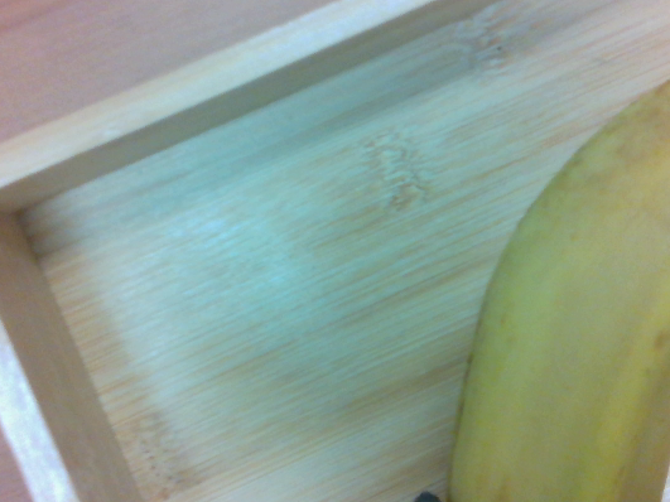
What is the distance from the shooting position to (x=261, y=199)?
16.8 centimetres

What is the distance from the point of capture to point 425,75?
17.0 cm

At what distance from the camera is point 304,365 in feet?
0.554

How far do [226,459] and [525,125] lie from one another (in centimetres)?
9.9

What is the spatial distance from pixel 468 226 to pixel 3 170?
0.098 metres

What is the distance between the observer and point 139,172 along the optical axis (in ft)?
0.548

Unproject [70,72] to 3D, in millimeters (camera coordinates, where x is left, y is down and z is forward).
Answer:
(58, -39, 168)

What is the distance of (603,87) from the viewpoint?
172 mm

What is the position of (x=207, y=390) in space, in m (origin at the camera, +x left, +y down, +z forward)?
(0.028, 0.031, 0.168)

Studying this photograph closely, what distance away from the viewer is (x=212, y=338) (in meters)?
0.168

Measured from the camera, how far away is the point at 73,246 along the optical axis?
16.7 centimetres

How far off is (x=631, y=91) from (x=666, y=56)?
0.036ft

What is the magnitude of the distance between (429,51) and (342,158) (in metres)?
0.031

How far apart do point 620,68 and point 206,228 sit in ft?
0.325

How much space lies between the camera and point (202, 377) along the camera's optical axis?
16.8cm

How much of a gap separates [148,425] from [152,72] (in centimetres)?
7.7

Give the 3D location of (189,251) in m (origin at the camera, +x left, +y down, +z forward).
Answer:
(0.032, 0.000, 0.168)

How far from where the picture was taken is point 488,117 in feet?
0.559
